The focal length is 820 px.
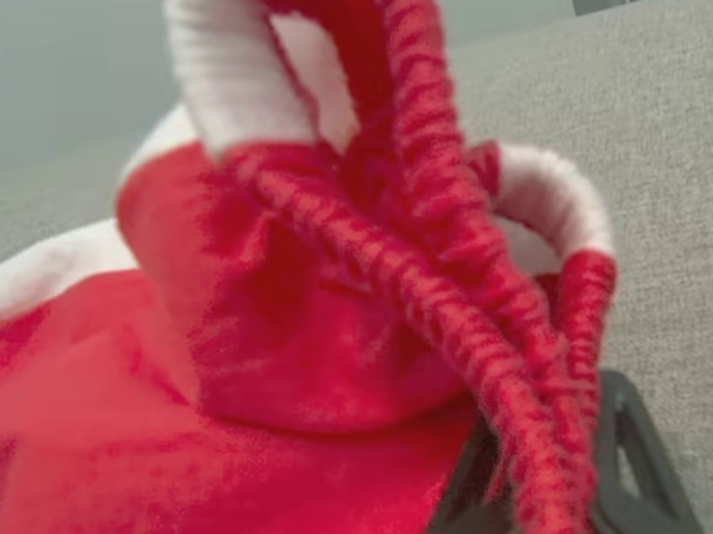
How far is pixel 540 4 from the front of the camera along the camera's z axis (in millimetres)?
599

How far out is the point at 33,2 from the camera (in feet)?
2.318

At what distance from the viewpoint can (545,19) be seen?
60.3 centimetres

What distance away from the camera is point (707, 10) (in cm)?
26.6

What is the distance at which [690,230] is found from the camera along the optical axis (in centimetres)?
16.9

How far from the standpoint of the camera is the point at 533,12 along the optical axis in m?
0.603

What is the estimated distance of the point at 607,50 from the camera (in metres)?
0.264
